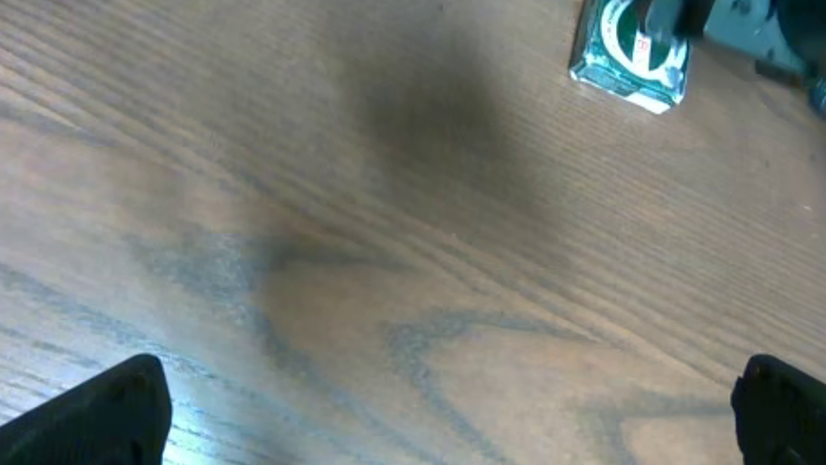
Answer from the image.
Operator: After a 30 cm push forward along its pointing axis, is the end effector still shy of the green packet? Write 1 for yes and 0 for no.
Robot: 0
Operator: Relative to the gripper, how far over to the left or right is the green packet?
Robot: Right by 10.1 cm.
